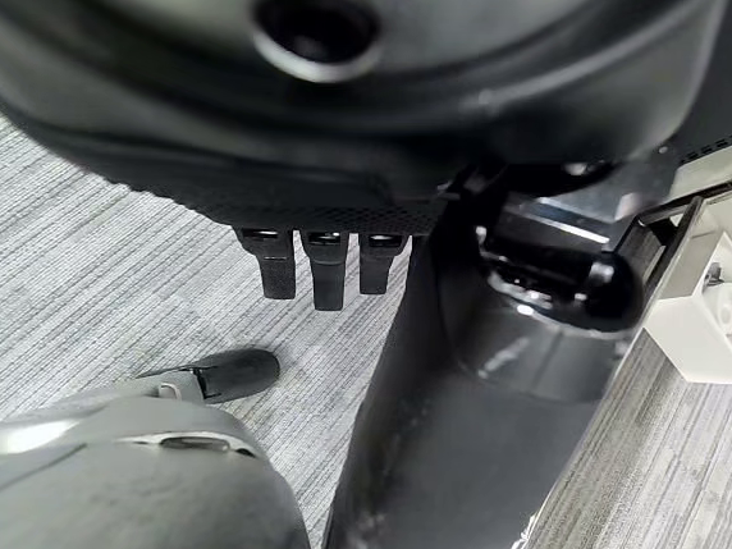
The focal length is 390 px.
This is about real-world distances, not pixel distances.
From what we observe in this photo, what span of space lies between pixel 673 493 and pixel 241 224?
3.961 ft

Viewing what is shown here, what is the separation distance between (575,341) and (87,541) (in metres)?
0.16

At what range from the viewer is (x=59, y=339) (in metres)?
0.54

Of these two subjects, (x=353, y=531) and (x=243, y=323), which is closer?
(x=353, y=531)

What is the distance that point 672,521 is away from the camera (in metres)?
0.86

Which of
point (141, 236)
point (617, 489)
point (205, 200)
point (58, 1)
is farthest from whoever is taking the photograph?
point (617, 489)

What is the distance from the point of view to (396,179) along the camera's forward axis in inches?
2.51

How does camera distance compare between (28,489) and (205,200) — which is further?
(28,489)

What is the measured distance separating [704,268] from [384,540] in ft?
3.17

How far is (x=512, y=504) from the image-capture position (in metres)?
0.06

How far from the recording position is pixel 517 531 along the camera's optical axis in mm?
67

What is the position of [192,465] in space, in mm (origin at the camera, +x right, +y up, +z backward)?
(-75, -83, -165)

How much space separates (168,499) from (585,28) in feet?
0.58

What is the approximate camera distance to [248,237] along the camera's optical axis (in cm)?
11.6

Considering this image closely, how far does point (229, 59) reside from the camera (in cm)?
5.1

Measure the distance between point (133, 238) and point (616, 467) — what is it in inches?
40.62

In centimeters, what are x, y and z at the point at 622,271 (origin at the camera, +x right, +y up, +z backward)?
(4.2, 0.0, -6.3)

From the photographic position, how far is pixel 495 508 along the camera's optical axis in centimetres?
6.4

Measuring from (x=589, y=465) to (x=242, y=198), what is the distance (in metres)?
0.96

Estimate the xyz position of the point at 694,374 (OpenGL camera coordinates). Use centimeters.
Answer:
(79.6, -24.2, -91.5)

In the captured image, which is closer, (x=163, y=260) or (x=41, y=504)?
(x=41, y=504)

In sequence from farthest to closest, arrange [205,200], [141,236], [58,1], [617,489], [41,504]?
[617,489], [141,236], [41,504], [205,200], [58,1]

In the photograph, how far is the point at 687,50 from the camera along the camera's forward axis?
0.153 feet
